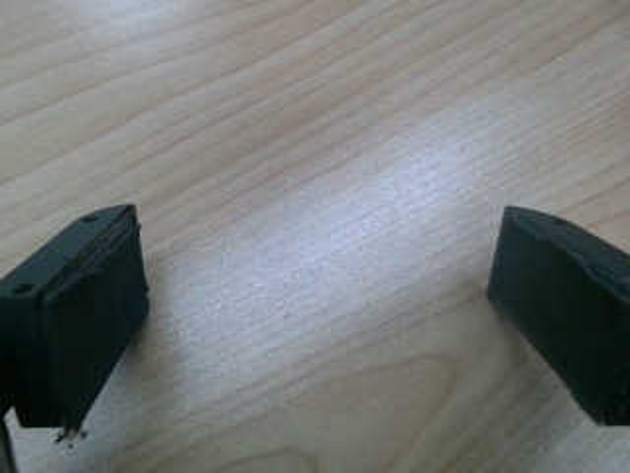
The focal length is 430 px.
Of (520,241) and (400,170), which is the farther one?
(400,170)

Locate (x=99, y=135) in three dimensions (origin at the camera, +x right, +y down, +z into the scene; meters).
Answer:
(-0.062, -0.029, 0.119)

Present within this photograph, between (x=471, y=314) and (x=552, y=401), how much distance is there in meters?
0.025

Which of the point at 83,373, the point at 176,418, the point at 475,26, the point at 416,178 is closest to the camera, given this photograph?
the point at 83,373

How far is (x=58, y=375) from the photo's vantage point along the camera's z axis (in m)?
0.059

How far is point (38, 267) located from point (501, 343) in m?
0.098

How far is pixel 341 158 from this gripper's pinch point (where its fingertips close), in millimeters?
26

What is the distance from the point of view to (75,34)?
0.134m

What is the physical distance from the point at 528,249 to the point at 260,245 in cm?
6.0

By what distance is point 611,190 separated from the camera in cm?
12.3

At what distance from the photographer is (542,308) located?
0.262ft

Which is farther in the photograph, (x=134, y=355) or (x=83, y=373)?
(x=134, y=355)

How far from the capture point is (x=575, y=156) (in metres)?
0.127

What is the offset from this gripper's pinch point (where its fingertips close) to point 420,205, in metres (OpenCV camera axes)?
(0.025, -0.010, 0.005)

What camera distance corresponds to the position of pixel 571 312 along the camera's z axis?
0.072 m

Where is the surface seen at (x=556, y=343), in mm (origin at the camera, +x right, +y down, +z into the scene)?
(42, 19, 76)

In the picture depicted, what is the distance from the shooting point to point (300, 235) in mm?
111

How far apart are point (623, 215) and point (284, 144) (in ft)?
0.311

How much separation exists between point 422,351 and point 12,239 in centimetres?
10.6

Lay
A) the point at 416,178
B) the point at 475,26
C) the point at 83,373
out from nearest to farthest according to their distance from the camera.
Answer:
the point at 83,373, the point at 416,178, the point at 475,26

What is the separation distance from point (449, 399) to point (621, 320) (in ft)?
0.149

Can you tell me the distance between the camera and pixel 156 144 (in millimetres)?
119

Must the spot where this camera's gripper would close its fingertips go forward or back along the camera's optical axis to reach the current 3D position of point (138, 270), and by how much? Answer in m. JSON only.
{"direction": "back", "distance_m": 0.027}

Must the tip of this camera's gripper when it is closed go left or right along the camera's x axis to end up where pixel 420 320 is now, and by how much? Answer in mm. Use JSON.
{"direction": "right", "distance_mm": 22}

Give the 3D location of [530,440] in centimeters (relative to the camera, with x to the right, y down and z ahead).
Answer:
(4.7, 4.5, 9.6)

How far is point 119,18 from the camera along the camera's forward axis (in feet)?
0.451
